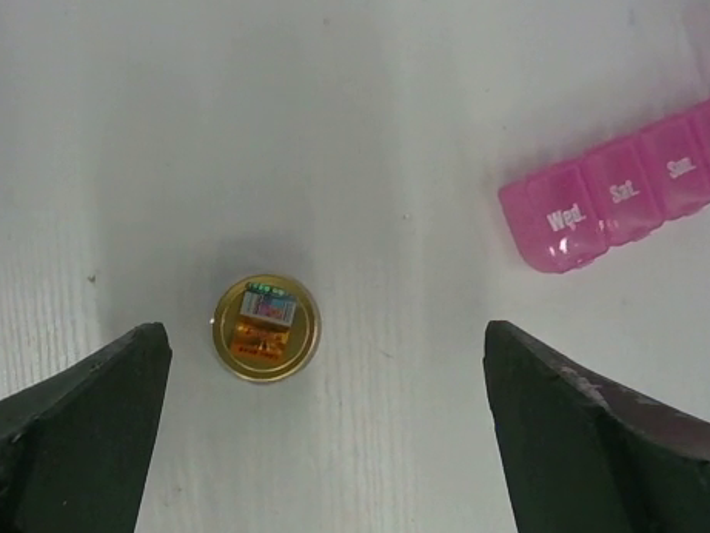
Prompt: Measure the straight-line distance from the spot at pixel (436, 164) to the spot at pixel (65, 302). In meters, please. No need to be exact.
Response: Somewhere around 0.15 m.

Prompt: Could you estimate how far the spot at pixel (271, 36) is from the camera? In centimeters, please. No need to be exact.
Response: I'd say 22 cm.

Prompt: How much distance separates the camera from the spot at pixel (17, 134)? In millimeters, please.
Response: 195 mm.

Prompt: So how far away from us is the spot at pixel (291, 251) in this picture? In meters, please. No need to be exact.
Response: Estimated at 0.22 m.

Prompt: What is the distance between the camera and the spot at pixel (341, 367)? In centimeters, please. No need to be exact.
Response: 22 cm.

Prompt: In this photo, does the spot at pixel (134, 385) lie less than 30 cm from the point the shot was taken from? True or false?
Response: true

